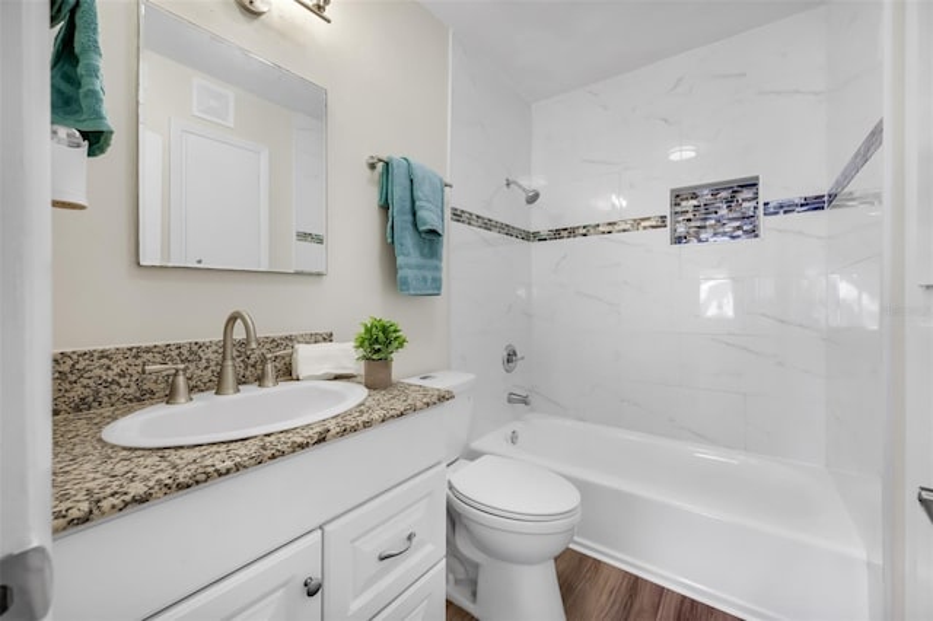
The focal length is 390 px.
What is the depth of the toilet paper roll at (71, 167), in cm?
62.7
